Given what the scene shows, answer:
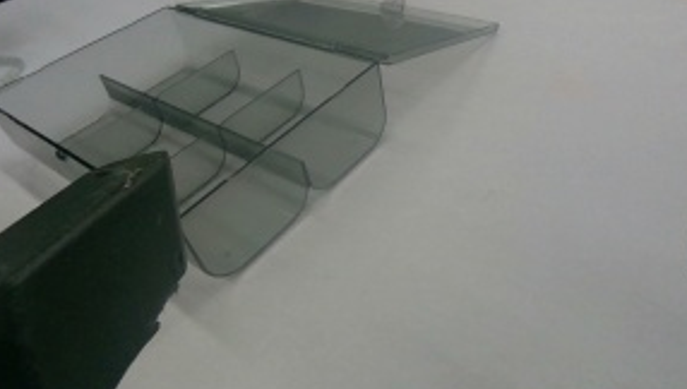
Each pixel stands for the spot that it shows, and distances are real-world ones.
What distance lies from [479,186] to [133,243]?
0.626ft

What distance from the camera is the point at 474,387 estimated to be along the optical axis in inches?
6.78

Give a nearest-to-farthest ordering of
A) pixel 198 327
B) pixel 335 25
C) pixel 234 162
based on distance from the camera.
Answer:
1. pixel 198 327
2. pixel 234 162
3. pixel 335 25

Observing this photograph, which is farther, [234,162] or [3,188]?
[3,188]

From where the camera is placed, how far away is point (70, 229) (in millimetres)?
63

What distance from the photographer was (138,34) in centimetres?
34.4

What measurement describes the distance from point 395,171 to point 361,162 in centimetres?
2.0

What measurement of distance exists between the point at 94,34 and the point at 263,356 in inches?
14.45

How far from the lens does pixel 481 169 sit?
0.810 ft

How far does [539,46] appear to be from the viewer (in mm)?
317

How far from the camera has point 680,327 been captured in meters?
0.169

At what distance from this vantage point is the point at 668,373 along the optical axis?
0.160 meters

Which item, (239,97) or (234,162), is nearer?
(234,162)

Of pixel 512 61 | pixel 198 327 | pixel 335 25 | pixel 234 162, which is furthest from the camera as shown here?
pixel 335 25

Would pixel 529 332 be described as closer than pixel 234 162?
Yes

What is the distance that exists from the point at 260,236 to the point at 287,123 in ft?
0.309

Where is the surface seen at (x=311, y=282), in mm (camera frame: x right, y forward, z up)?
(-13, 219, -36)

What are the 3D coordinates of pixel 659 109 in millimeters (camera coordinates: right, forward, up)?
(163, 252, 44)

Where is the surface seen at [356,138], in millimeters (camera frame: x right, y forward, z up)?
(7, 258, 28)

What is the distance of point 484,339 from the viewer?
183 millimetres

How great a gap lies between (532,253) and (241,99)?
20.4 centimetres

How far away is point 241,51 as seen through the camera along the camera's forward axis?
0.326m

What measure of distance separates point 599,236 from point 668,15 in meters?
0.206
